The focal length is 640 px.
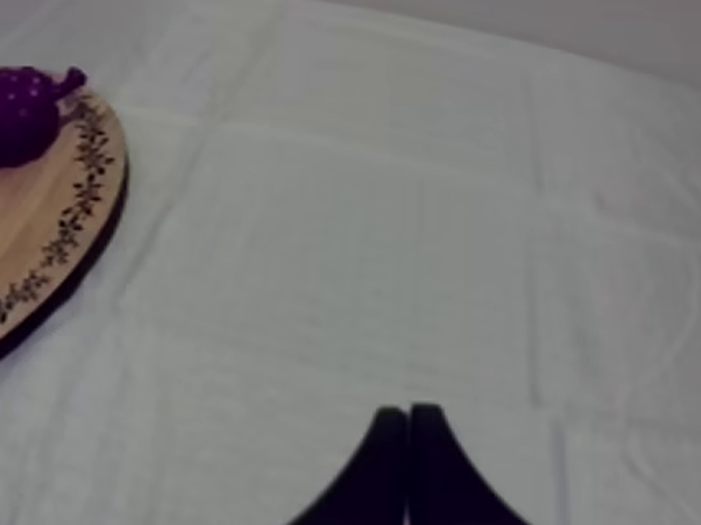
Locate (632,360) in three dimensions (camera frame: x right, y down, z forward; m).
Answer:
(0.163, 0.057, 0.342)

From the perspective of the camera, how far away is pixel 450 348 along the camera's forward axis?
12.90 inches

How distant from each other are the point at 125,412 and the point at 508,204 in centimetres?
27.7

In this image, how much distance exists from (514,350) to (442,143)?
18.2 centimetres

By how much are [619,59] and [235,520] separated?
0.58m

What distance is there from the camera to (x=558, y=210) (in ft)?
1.38

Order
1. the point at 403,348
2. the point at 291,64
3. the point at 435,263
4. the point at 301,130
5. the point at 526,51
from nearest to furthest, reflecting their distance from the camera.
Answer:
the point at 403,348
the point at 435,263
the point at 301,130
the point at 291,64
the point at 526,51

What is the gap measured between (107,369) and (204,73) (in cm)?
27.4

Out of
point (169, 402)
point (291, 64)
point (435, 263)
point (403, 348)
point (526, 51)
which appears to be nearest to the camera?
point (169, 402)

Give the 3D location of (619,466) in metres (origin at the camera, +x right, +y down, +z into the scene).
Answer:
(0.136, 0.105, 0.293)

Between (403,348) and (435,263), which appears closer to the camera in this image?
(403,348)

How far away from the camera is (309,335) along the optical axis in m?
0.32

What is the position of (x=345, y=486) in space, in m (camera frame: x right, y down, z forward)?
(-0.001, 0.029, 0.080)

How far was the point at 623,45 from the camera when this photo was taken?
59.2 centimetres

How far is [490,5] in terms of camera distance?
1.911ft

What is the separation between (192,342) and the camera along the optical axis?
305 mm

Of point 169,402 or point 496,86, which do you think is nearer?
point 169,402

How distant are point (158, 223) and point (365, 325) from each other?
0.437 feet

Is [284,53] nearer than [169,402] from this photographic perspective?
No

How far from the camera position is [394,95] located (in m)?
0.49

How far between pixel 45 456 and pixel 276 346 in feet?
0.41

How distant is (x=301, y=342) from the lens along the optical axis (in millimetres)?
316

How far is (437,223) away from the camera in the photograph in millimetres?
393
